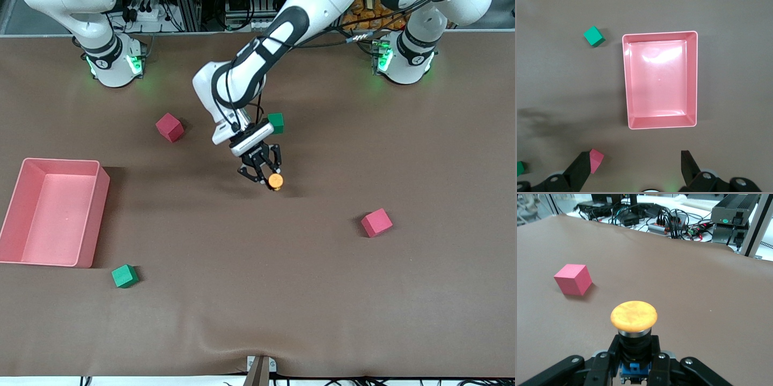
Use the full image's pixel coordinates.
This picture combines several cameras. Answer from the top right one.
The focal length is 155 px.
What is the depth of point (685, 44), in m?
0.588
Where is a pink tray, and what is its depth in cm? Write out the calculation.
Pixel: (693, 76)
Opposite edges: (659, 32), (664, 127)
Apparent span = √((664 − 659)² + (127 − 32)²) = 95 px
Actual span ≈ 32.7 cm
Depth = focal length × actual span / apparent span = 155 × 32.7 / 95 = 53.4 cm
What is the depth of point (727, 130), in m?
0.654
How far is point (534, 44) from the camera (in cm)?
59.3
